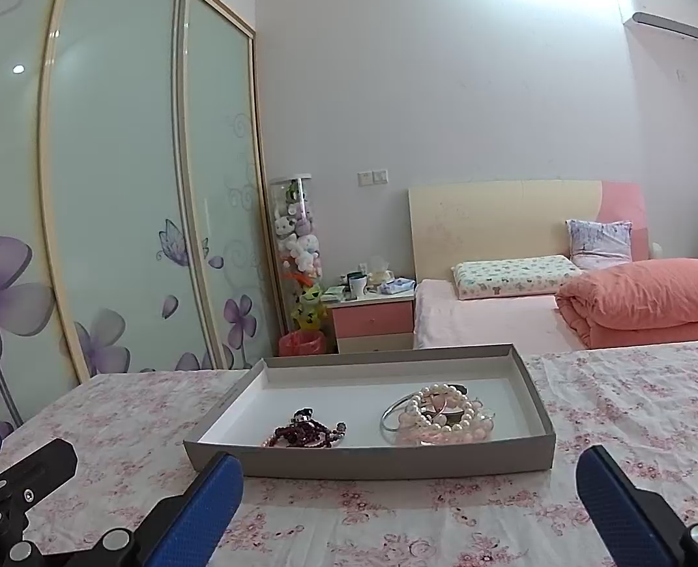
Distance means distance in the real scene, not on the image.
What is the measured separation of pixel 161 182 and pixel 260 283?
3.205 feet

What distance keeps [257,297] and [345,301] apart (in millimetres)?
527

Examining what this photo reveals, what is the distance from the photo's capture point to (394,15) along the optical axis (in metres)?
2.15

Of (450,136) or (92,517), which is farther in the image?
(450,136)

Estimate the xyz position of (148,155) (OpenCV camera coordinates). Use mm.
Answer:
(-810, -525, 1410)

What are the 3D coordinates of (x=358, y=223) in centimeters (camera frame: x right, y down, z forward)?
(5.0, -36.6, 242.7)

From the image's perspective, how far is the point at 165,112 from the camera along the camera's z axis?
1513mm

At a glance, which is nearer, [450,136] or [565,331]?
[565,331]

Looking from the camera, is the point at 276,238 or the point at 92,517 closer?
the point at 92,517

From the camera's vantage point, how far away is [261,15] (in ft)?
7.49

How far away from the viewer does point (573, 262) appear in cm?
197.1

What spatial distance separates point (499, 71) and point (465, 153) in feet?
1.95

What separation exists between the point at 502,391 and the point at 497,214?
1987mm

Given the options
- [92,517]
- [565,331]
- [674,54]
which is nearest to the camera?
[92,517]

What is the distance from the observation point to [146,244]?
1.40m

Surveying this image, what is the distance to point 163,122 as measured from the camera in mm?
1501

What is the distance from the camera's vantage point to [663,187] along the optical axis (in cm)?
199.4

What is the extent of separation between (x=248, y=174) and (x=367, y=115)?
2.579 feet

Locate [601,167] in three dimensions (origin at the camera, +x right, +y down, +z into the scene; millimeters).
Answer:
(1522, -782, 2073)

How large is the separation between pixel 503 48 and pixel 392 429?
2.51 metres

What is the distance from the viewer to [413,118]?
2.26 m

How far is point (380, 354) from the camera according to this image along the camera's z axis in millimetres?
494

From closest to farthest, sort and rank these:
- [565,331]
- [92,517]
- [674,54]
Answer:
[92,517], [565,331], [674,54]
